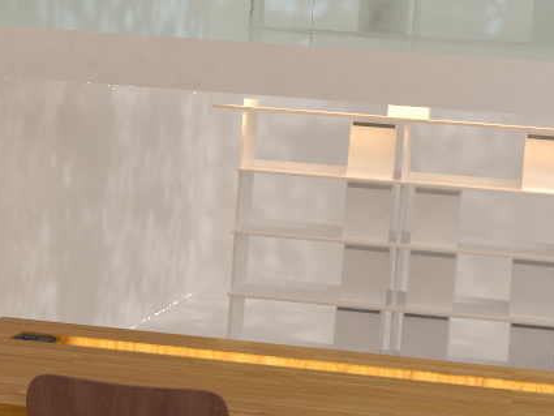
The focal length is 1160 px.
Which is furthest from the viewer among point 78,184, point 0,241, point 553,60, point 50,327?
point 78,184

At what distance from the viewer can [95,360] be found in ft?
9.03

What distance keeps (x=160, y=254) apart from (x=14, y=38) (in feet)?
14.9

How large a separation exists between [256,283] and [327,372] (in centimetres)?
379

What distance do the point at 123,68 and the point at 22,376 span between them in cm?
261

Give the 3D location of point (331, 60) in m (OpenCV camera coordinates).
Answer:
(0.23, -0.62, 4.82)

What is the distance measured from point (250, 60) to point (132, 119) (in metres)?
3.67

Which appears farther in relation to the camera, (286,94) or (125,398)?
(286,94)

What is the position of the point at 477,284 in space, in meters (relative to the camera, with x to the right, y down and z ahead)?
(1.75, 0.67, 10.09)

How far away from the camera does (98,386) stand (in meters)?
2.20

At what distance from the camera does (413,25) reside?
4845 mm

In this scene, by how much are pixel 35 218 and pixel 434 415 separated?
4830mm

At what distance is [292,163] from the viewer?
6.44m

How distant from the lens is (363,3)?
16.0 feet

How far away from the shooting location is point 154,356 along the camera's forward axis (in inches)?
111

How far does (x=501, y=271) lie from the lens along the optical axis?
1005 cm

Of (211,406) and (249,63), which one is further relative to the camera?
(249,63)

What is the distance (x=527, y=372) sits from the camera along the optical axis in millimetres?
2875

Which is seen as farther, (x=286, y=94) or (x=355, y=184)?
(x=355, y=184)

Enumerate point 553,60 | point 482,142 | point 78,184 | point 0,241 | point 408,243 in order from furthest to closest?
point 482,142 → point 78,184 → point 0,241 → point 408,243 → point 553,60

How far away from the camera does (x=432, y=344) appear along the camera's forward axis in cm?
612

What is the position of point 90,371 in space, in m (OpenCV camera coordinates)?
(-0.41, 0.36, 2.65)

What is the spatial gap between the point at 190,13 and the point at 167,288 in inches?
196
